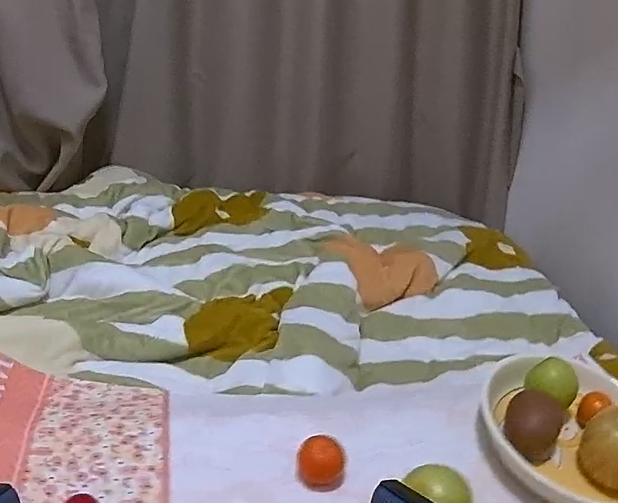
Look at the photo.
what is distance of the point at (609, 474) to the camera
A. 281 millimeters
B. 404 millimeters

B

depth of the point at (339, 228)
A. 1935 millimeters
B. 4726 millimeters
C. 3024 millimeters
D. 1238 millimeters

D

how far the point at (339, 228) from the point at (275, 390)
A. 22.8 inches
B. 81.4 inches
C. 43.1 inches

A

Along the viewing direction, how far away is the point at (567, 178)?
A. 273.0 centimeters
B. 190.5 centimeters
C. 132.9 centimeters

C

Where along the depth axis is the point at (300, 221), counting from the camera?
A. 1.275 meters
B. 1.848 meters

A

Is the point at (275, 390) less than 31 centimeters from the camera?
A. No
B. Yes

A

